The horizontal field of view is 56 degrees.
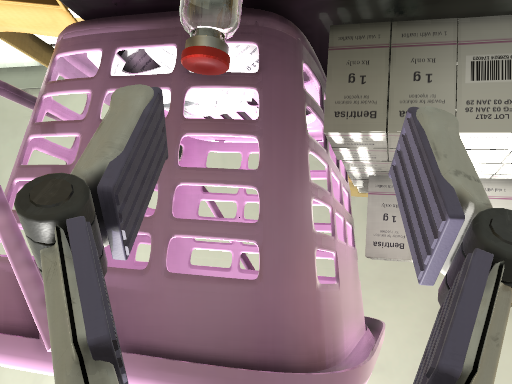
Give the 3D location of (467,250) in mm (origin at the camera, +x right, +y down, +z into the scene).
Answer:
(44, 12, 101)

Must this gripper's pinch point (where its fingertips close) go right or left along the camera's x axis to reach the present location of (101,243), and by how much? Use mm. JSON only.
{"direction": "left", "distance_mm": 42}

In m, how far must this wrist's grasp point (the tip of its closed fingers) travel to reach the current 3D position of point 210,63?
0.102

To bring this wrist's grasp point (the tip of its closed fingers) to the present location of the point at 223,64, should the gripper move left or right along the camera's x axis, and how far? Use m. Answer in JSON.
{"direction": "left", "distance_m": 0.022}

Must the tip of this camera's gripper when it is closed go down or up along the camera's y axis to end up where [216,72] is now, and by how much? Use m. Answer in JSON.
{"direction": "up", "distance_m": 0.045}

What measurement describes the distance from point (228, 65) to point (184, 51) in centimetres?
2.1

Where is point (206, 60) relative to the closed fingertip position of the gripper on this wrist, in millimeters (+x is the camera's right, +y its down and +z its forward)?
(-29, -48, 82)

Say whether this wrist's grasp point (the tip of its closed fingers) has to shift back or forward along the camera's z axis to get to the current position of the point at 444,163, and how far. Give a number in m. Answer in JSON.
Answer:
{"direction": "back", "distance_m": 0.022}

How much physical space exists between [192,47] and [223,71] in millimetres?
20

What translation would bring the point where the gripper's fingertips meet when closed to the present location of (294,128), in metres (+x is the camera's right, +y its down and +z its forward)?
(0.014, -0.023, 0.128)

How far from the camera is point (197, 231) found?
0.798ft

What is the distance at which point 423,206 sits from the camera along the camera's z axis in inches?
4.55

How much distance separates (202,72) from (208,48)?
0.064ft

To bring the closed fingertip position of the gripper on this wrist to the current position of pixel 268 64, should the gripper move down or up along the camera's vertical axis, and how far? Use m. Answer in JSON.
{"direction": "up", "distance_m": 0.059}

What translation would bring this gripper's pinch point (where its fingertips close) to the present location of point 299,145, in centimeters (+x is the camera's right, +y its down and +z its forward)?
(1.7, -1.4, 12.8)

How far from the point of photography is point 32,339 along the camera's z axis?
234mm

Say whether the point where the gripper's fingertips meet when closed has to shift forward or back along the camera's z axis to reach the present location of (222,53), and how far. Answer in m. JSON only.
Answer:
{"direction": "forward", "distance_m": 0.081}

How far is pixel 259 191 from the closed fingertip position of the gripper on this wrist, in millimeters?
110

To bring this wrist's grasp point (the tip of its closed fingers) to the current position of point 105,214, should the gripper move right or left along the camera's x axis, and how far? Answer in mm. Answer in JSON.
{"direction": "left", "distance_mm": 40}

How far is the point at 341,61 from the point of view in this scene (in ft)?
0.957
